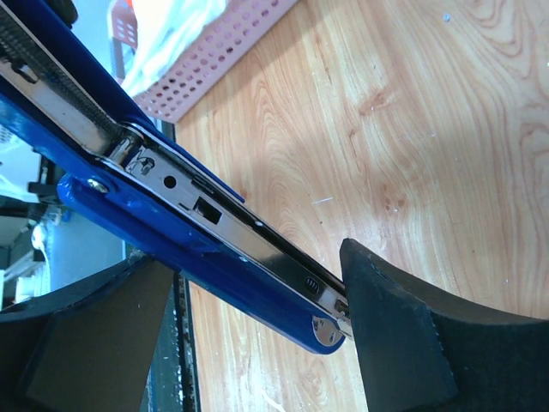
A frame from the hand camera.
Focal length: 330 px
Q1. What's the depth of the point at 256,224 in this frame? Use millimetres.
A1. 124 millimetres

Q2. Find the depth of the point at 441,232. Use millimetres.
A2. 240 millimetres

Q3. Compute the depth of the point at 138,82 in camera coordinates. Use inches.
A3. 15.3 inches

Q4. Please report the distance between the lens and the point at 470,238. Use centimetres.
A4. 22.8 centimetres

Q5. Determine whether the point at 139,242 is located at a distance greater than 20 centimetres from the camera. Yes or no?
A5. no

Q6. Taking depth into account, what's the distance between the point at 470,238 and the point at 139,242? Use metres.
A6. 0.215 metres

